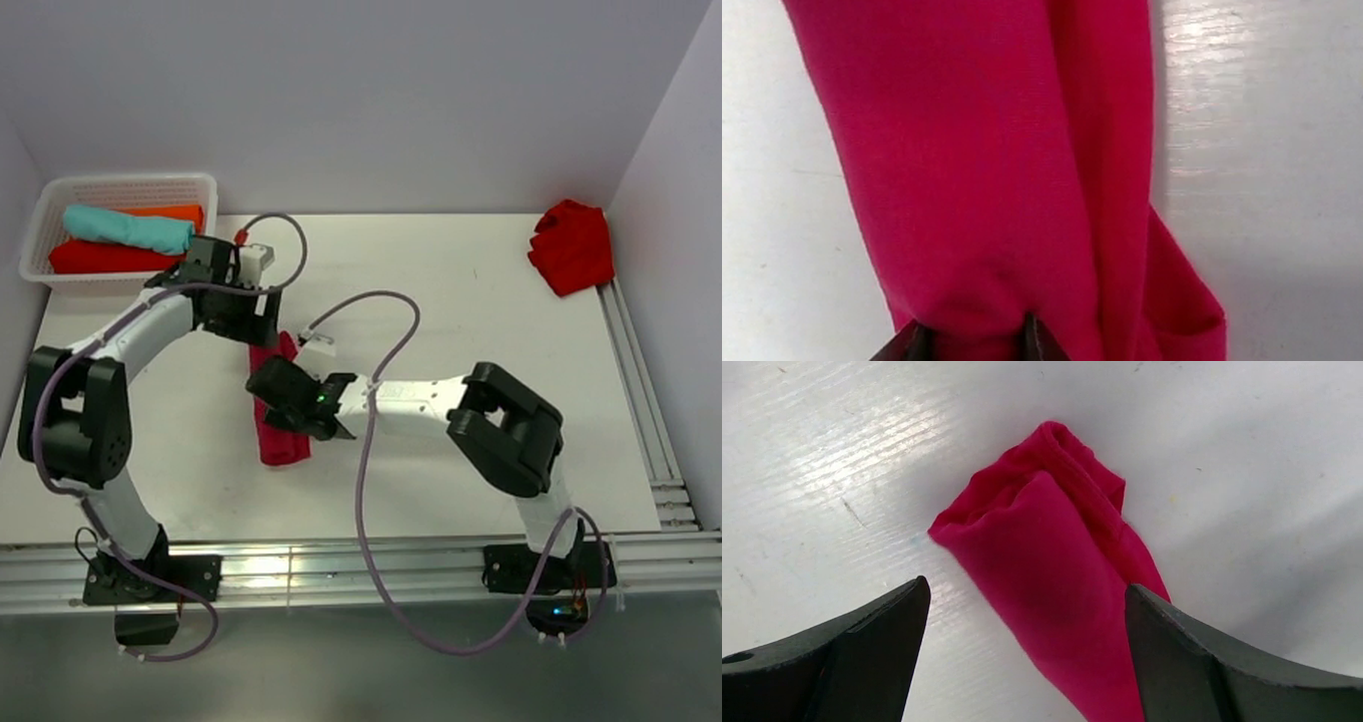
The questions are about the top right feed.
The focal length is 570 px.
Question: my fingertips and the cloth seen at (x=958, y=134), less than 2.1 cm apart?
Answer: Nope

